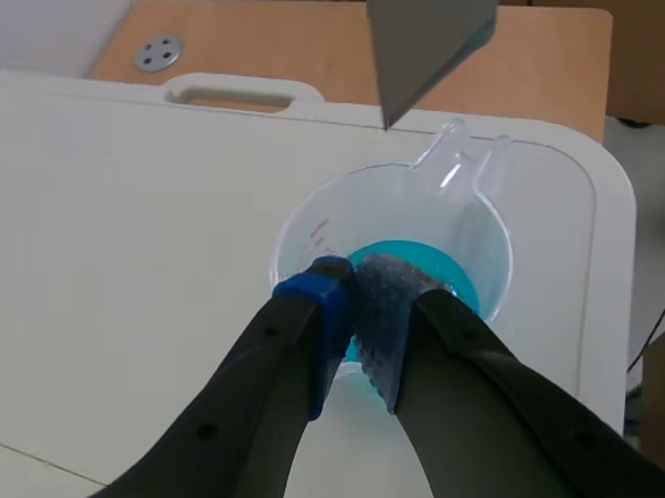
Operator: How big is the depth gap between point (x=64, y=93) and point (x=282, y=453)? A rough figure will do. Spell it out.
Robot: thirty-four centimetres
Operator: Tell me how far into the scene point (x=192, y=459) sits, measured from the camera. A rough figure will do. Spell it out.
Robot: six centimetres
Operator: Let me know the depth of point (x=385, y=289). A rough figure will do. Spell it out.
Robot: eleven centimetres
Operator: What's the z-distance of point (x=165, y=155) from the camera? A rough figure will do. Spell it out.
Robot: thirty-seven centimetres
